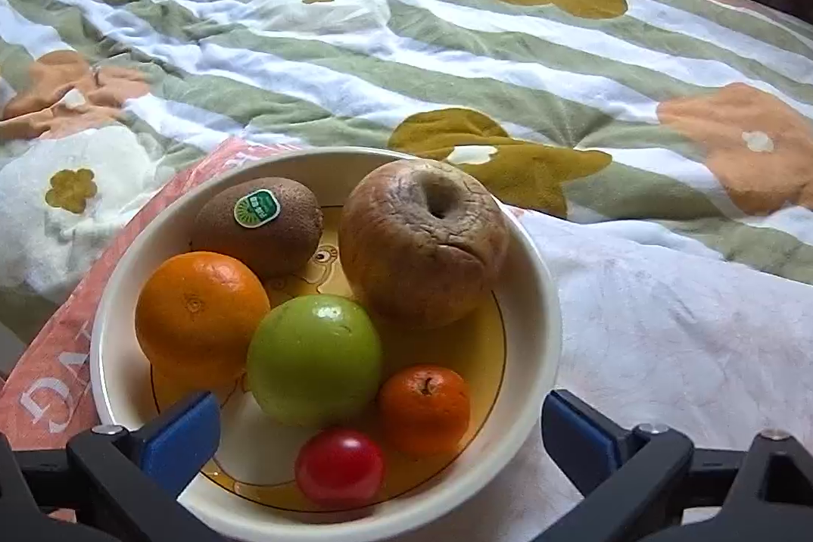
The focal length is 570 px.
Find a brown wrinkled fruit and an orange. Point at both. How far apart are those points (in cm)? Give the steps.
Brown wrinkled fruit: at (422, 231), depth: about 21.4 cm
Orange: at (199, 309), depth: about 21.3 cm
Difference across the image: about 9.2 cm
Depth difference = 21.4 - 21.3 = 0.1 cm
Distance = sqrt(difference across the image^2 + depth difference^2) = sqrt(9.2^2 + 0.1^2) = 9.2 cm
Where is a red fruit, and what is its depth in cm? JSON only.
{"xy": [337, 469], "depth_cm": 18.9}
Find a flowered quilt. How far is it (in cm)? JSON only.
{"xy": [106, 39], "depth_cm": 84.4}
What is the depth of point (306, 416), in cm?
20.1
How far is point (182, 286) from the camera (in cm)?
21.7
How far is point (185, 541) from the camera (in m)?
0.061
